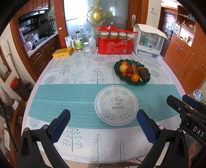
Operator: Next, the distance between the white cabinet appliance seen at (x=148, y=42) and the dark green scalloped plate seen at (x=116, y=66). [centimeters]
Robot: About 39.0 cm.
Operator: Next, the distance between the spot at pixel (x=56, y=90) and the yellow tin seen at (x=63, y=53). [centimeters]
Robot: About 37.7 cm.
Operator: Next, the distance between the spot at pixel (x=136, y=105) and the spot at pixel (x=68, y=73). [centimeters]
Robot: About 43.6 cm.
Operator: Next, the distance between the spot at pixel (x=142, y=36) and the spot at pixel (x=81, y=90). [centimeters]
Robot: About 61.3 cm.
